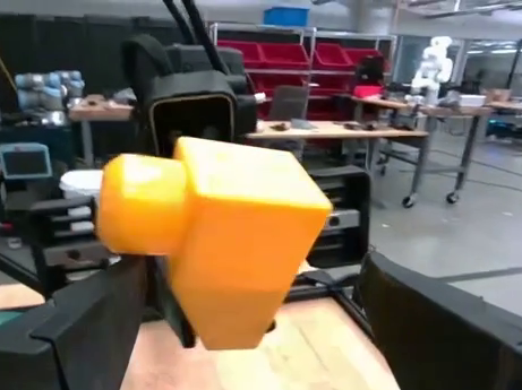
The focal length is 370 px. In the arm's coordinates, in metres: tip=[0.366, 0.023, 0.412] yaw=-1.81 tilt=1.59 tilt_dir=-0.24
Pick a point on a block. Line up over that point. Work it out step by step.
Block: pixel (229, 244)
Spot straight below the gripper: (253, 267)
Error right in the picture ≈ -0.007 m
Error up in the picture ≈ -0.001 m
Picture right, in the arm's axes = (cos(yaw), sin(yaw)) = (cos(-1.81), sin(-1.81)) = (-0.237, -0.972)
Picture up, in the arm's axes = (-sin(yaw), cos(yaw)) = (0.972, -0.237)
Move = error right × picture right + error up × picture up = -0.007 × (-0.237, -0.972) + (-0.001) × (0.972, -0.237) = (0.001, 0.007) m
New position = tip + move = (0.366, 0.023) + (0.001, 0.007) = (0.367, 0.030) m
Length of the move = √(0.001² + 0.007²) = 0.007 m
Lined up to begin with (within 0.02 m)? 0.007 < 0.02, so yes
